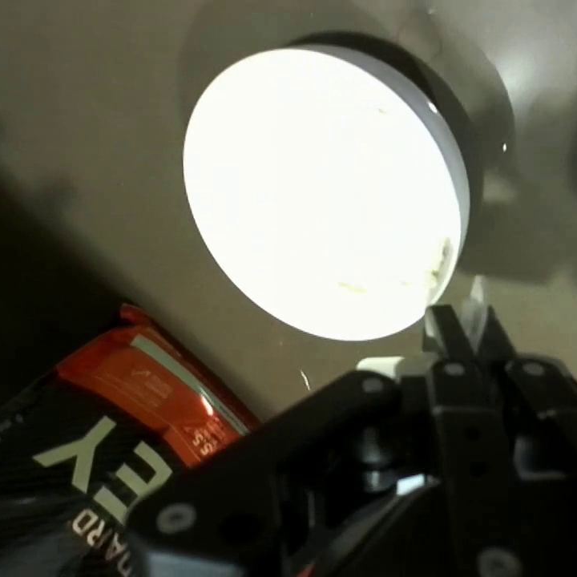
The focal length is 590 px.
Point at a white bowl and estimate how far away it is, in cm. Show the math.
Position in the image: (327, 179)
Opposite edges: (309, 46), (346, 340)
Size in pixels = sqrt((346 - 309)**2 + (340 - 46)**2) = 296 px
True size ~ 16.0 cm
Depth = focal length * true size / size in pixels = 590 * 16.0 / 296 = 31.9 cm
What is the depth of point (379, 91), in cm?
26.6
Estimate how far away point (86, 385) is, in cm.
44.4
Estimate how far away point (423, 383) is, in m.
0.130
